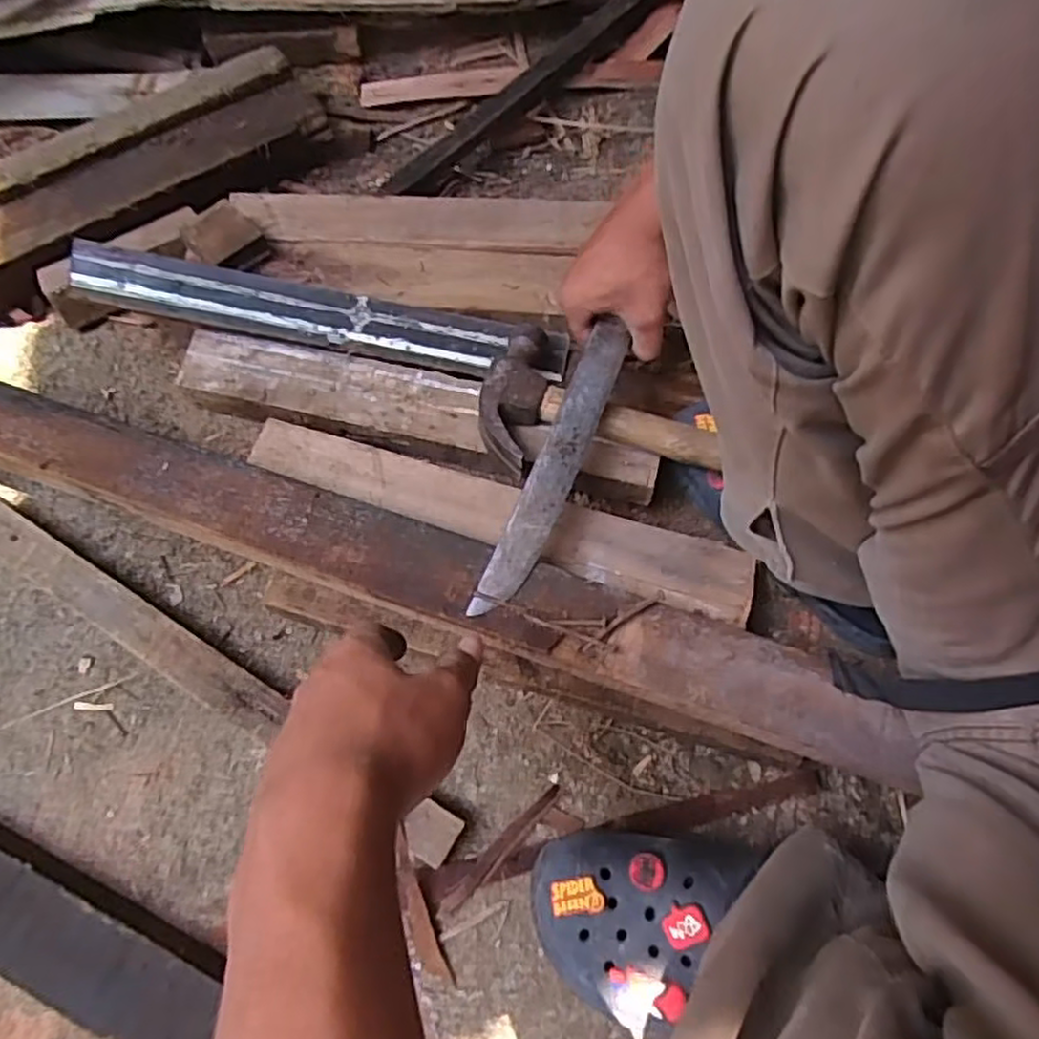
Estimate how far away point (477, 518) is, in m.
0.521
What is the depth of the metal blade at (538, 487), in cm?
49.7
